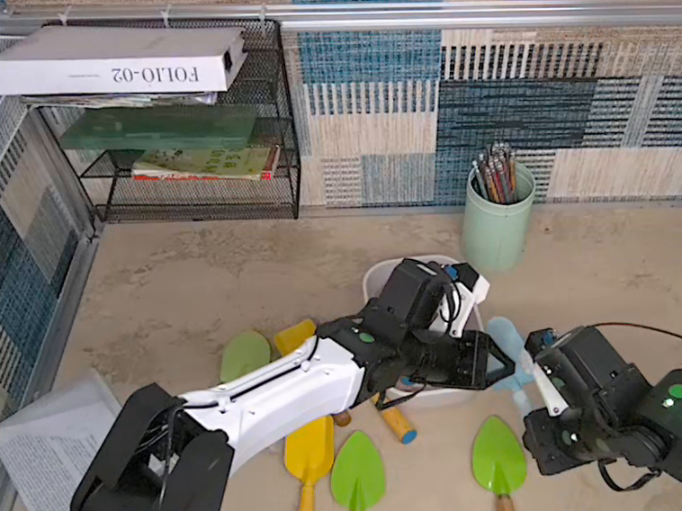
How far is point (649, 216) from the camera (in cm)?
123.6
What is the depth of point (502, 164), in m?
1.035
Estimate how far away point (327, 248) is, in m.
1.187
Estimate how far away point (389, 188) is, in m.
1.234
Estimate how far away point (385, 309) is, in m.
0.702
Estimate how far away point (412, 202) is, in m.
1.263
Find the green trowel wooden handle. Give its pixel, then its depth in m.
(498, 461), 0.924 m
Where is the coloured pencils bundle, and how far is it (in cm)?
(495, 167), 104.7 cm
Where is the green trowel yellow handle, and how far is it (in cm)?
(358, 477), 91.8 cm
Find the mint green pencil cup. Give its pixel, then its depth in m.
(494, 230), 1.080 m
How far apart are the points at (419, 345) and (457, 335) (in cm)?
6.1
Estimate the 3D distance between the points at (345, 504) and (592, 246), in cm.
60.7
